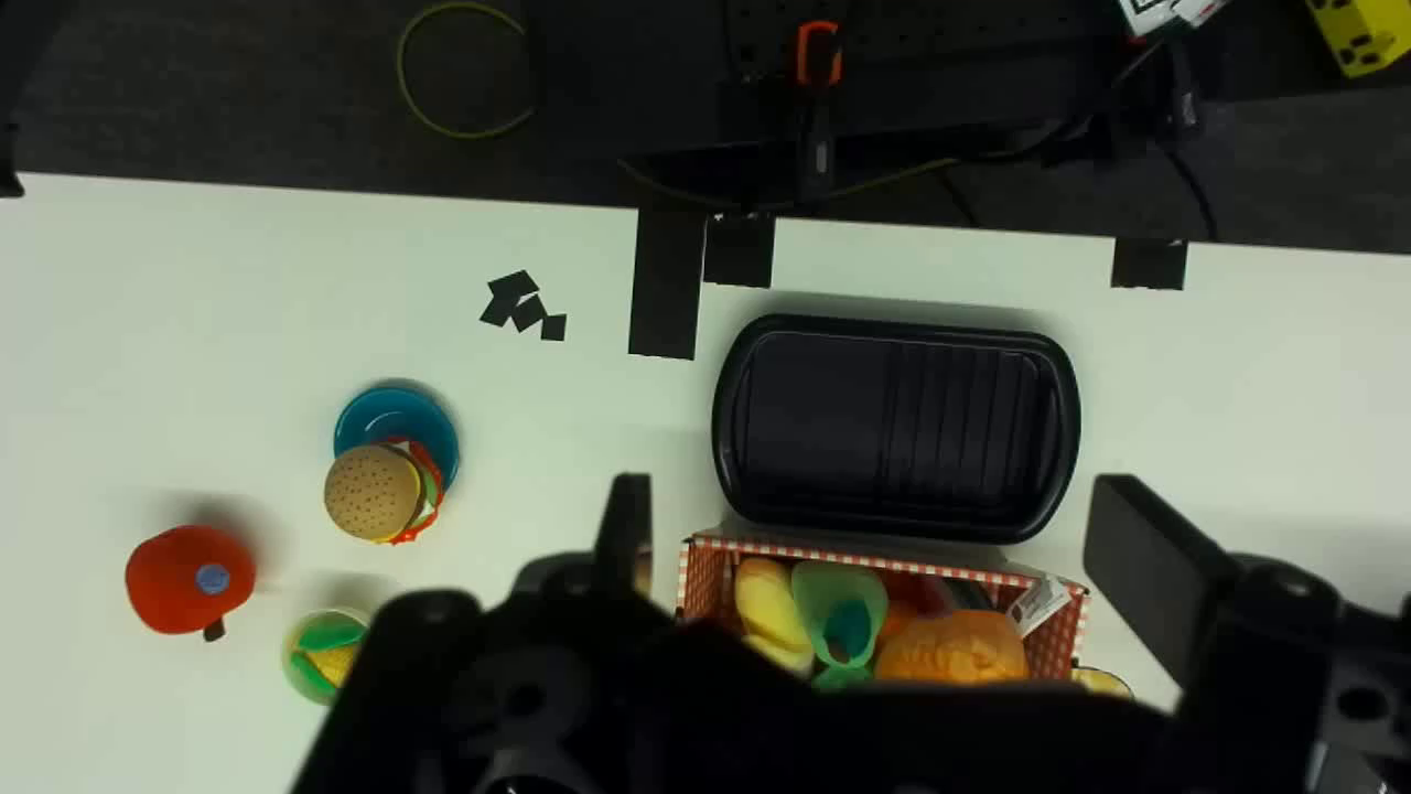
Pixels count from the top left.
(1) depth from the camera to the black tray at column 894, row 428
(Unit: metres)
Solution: It's about 0.603 m away.
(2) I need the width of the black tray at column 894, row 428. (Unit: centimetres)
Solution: 15.6 cm or so.
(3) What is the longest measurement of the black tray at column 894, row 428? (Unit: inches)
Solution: About 10.2 in, I think.
